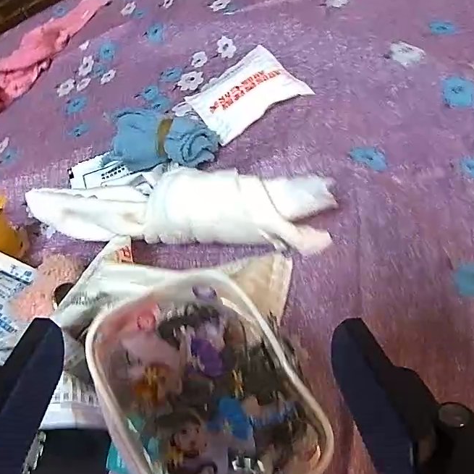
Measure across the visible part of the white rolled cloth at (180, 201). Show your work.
True span ≈ 4.2 cm
Edges: (178, 244), (183, 167)
Span in the image = √((183 − 178)² + (244 − 167)²) = 77 px
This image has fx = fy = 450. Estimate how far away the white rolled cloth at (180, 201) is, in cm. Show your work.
Depth = focal length × true span / span in the image = 450 × 4.2 / 77 = 24.5 cm
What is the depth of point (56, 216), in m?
0.271
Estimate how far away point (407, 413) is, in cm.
7.2
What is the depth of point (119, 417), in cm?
14.8
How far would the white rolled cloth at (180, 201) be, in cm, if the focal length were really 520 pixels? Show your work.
Depth = focal length × true span / span in the image = 520 × 4.2 / 77 = 28.4 cm
